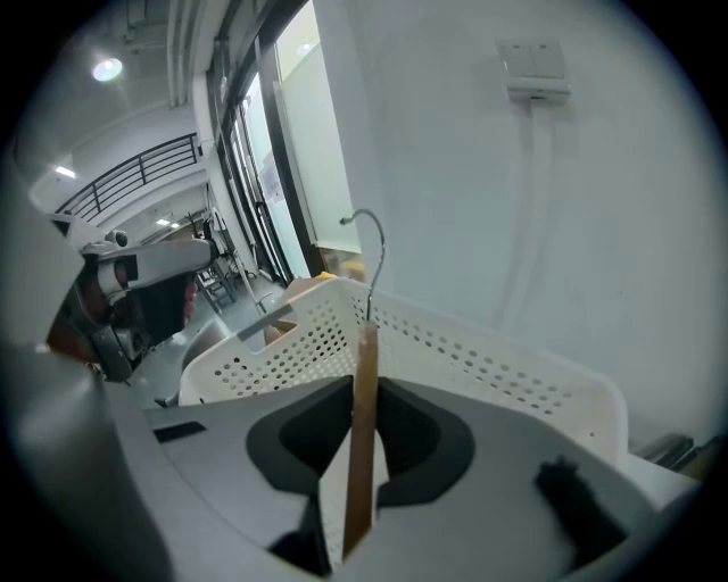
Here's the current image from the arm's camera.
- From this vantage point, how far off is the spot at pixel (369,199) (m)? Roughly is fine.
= 0.34
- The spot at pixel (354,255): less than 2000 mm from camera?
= Yes.
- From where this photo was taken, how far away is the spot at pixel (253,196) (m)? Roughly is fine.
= 1.56
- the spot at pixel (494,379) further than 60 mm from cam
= Yes.
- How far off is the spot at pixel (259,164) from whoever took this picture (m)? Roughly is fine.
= 1.27
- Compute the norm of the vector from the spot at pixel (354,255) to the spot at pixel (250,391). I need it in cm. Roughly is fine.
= 117
